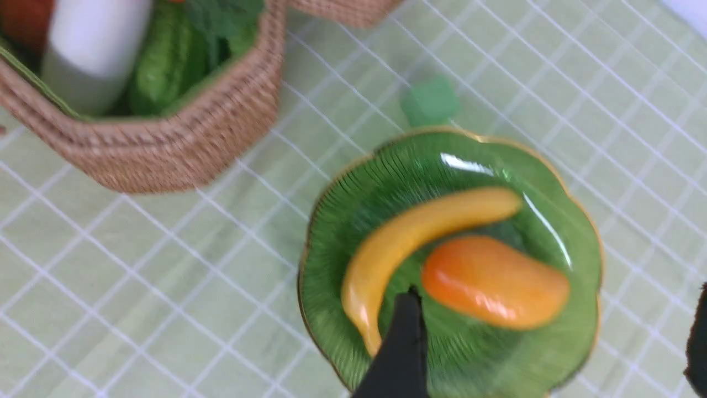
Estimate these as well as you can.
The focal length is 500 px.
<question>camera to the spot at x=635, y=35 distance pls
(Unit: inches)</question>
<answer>Roughly 19.5 inches.</answer>
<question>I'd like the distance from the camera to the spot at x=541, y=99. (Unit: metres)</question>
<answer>Roughly 0.464 metres.</answer>
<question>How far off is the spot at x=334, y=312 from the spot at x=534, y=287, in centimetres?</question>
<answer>Roughly 15.0 centimetres.</answer>
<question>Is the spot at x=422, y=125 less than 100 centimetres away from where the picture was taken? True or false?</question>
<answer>True.</answer>
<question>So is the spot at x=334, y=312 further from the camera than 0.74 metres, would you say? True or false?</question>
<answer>False.</answer>
